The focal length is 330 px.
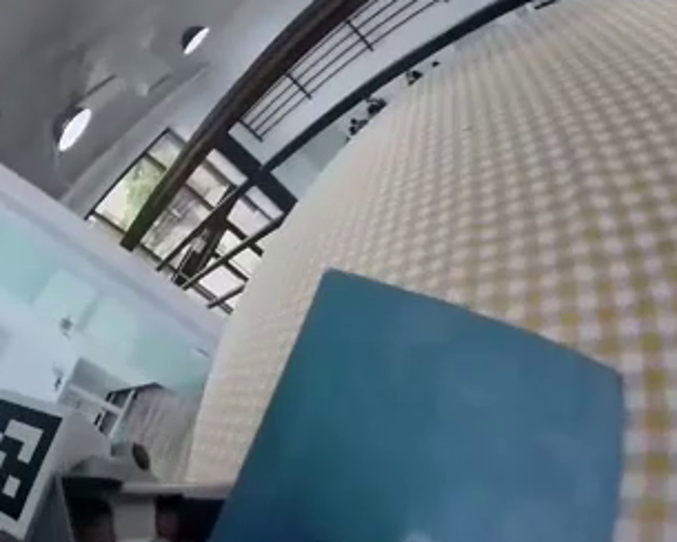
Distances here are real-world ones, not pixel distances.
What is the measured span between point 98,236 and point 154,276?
33.7 cm

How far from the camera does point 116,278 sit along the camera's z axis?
1.382 meters

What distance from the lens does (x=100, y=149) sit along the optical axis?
4.345 m

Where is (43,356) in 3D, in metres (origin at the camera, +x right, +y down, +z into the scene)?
(-3.327, 0.775, 2.770)

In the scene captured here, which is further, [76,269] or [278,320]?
[76,269]

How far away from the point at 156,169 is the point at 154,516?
283.32 inches

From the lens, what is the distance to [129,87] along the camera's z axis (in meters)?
4.098

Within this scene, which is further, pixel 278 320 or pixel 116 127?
pixel 116 127

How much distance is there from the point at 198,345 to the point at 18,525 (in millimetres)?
1736

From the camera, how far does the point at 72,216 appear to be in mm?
1289

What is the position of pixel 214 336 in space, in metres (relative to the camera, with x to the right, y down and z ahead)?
(-0.665, 0.336, 1.699)

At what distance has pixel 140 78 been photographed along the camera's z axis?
12.677ft

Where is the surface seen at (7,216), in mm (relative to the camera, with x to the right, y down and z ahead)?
(-1431, -369, 1092)

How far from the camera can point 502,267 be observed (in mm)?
257

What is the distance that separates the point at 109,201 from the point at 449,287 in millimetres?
6377

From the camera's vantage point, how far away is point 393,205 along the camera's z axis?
41.4 centimetres

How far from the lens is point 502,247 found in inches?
10.61

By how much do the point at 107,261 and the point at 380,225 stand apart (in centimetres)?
146.3

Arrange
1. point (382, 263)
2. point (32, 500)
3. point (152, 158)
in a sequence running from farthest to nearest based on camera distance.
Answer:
point (152, 158) → point (382, 263) → point (32, 500)

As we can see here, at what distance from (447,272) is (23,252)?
1721mm

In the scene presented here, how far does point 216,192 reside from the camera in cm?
696.5

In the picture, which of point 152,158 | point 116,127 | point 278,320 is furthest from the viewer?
point 152,158

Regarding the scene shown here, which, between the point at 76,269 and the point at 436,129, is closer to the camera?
the point at 436,129
